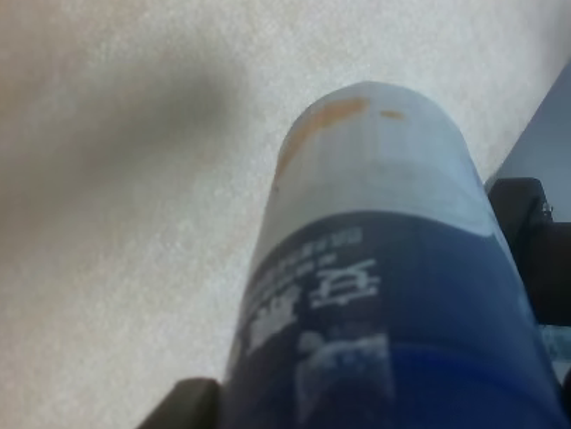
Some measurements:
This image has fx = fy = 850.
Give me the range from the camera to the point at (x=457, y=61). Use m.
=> 0.506 meters.
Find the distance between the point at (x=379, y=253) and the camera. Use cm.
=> 11.2 centimeters.
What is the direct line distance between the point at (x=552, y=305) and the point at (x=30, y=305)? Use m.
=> 0.311 meters.
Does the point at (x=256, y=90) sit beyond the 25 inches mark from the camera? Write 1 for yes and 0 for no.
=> 0
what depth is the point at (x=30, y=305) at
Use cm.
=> 30.6 centimeters.
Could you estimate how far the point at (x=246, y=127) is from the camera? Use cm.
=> 37.1 centimeters.
